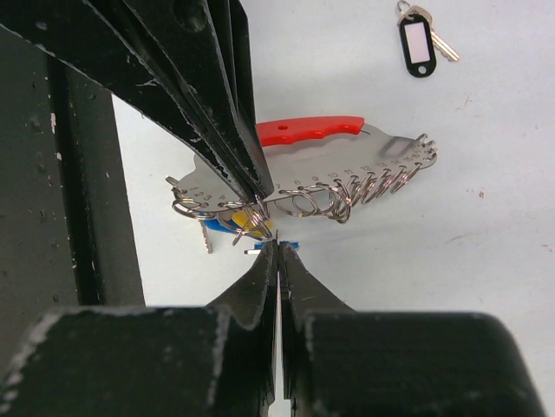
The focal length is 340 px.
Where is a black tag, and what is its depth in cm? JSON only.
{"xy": [414, 30], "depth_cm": 25.1}
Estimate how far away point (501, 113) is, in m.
0.249
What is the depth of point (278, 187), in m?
0.174
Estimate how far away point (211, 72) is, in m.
0.101
